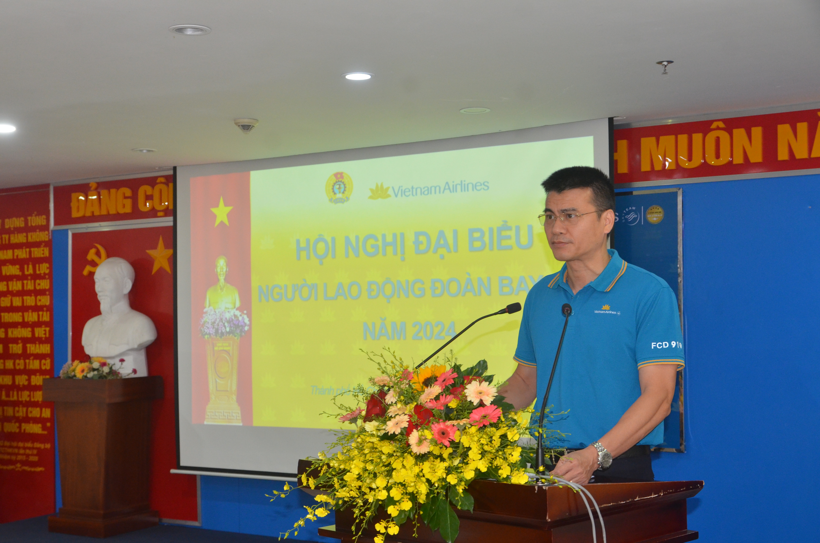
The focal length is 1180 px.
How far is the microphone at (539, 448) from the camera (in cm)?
253.5
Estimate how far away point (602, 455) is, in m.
2.670
